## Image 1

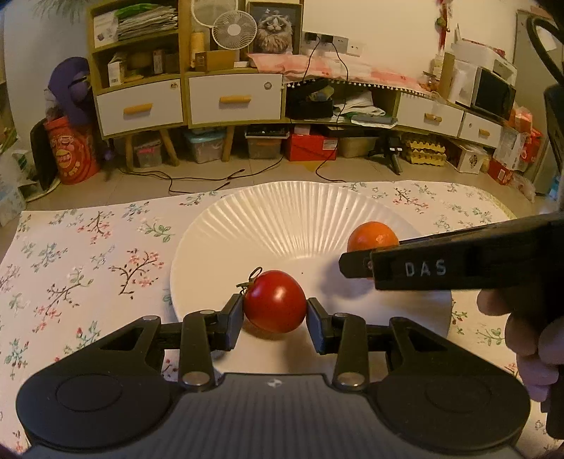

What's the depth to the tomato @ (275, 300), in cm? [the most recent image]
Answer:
approx. 13.5 centimeters
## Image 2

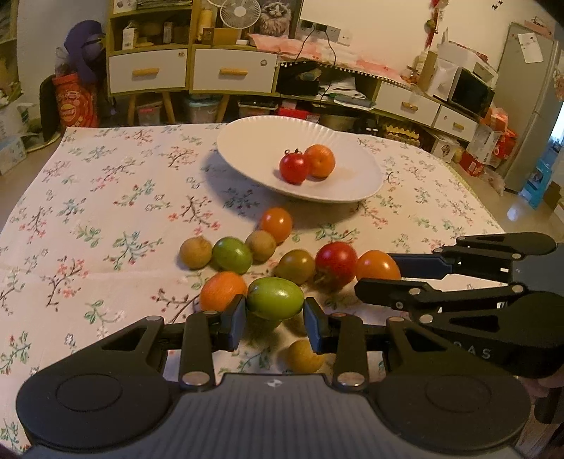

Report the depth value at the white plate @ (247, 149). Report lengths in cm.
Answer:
approx. 31.9 centimeters
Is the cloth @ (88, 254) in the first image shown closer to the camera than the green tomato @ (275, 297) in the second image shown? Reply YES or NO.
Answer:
NO
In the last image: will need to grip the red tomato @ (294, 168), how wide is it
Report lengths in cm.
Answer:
approx. 3.7 centimeters
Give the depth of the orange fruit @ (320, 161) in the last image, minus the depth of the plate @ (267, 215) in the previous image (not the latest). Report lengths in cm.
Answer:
7.0 centimeters
